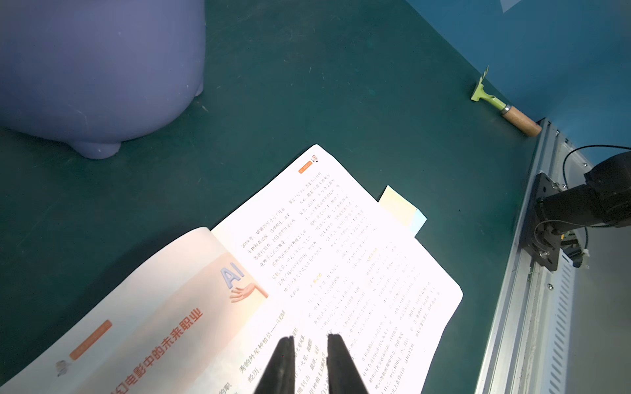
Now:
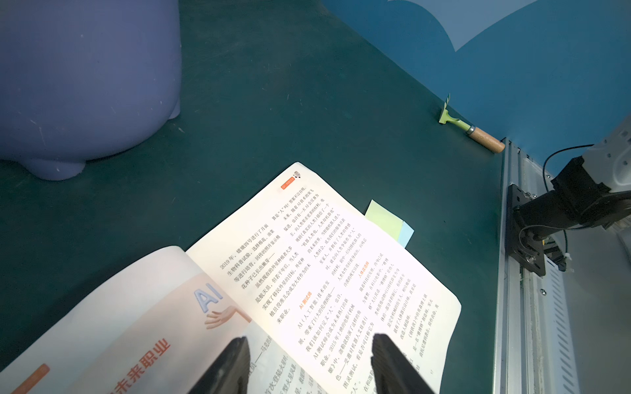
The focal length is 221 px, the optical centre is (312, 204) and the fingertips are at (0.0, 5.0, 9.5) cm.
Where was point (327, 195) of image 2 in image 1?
[343, 181]
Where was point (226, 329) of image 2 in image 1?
[247, 303]
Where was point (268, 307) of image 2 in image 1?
[283, 284]
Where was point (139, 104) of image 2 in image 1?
[168, 90]
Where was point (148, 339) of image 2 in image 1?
[185, 307]
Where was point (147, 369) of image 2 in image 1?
[185, 331]
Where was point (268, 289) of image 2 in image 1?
[283, 268]
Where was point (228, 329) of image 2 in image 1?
[249, 304]
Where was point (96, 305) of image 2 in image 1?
[143, 276]
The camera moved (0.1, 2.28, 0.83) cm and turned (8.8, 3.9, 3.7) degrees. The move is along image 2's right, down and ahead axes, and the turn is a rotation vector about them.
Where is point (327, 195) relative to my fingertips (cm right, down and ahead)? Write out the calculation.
In image 1: (343, 181)
Lens distortion: small
With the camera's turn undone = (343, 181) rotated by (-8.8, -3.9, -3.7) degrees = (327, 214)
Shift in y = 214 - 195 = 19 px
Pixels from centre = 214 - 204 = 10 px
Depth = (focal length * move down - pixels from centre * move ahead) / shift = (221 * 2.28 - 10 * 0.83) / 19 = (503.88 - 8.3) / 19 = 495.58 / 19 = 26.1 cm
Right of the camera = (x - centre x) * depth / focal length = (327 - 312) * 26.1 / 221 = 1.8 cm
Down from the camera = (y - centre y) * depth / focal length = (195 - 204) * 26.1 / 221 = -1.1 cm
From the fingertips = (right, down, depth) - fingertips = (1.8, -1.1, 26.1) - (0.0, 5.0, 9.5) = (1.8, -6.1, 16.6) cm
If I closed now, would that point be between the fingertips? no
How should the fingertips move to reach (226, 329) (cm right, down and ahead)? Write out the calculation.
In image 1: (247, 303)
Lens distortion: small
With the camera's turn undone = (247, 303) rotated by (-8.8, -3.9, -3.7) degrees = (232, 355)
Shift in y = 355 - 329 = 26 px
Pixels from centre = 355 - 204 = 151 px
Depth = (focal length * move down - pixels from centre * move ahead) / shift = (221 * 2.28 - 151 * 0.83) / 26 = (503.88 - 125.33) / 26 = 378.55 / 26 = 14.6 cm
Right of the camera: about -5.7 cm
Down from the camera: about 7.7 cm
From the fingertips = (right, down, depth) - fingertips = (-5.7, 7.7, 14.6) - (0.0, 5.0, 9.5) = (-5.7, 2.7, 5.1) cm
If I closed now, would that point be between the fingertips? no
